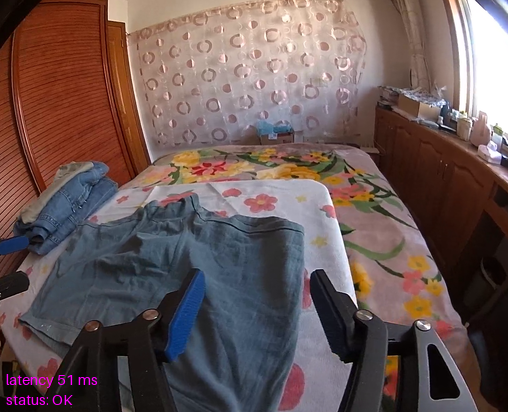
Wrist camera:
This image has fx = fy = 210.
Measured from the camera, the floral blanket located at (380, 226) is 0.59 meters away.
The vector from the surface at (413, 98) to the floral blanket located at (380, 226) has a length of 1.33 meters.
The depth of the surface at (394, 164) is 1.53 meters.
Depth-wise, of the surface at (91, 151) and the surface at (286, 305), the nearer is the surface at (286, 305).
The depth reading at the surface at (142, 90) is 1.81 meters.
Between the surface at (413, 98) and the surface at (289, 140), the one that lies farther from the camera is the surface at (289, 140).
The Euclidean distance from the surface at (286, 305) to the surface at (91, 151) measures 1.27 meters.
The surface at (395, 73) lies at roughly 1.47 meters from the camera.
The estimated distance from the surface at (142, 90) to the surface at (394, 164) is 2.49 meters.
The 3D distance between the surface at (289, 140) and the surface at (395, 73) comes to 1.33 meters.
